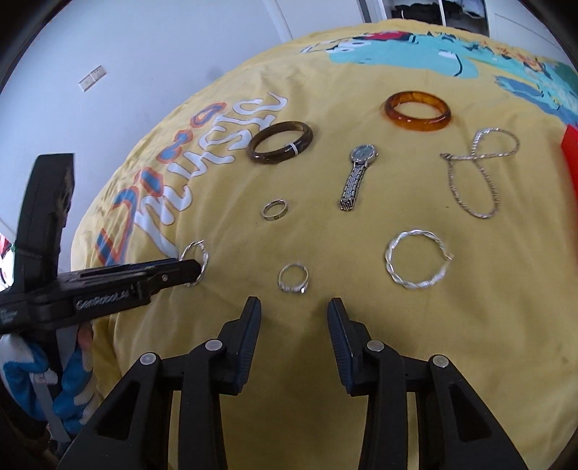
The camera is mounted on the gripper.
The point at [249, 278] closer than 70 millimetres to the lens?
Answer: No
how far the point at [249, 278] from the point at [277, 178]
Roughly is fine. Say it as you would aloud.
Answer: Ninety-six millimetres
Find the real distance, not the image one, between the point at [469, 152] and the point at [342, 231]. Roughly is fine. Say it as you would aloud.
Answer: One hundred forty-two millimetres
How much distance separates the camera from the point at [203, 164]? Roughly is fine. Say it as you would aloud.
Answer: Two hundred thirty-seven millimetres
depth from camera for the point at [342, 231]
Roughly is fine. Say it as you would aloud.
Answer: One hundred forty-six millimetres
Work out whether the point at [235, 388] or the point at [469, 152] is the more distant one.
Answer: The point at [469, 152]
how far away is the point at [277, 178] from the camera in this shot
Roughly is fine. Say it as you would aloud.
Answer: One hundred ninety-three millimetres
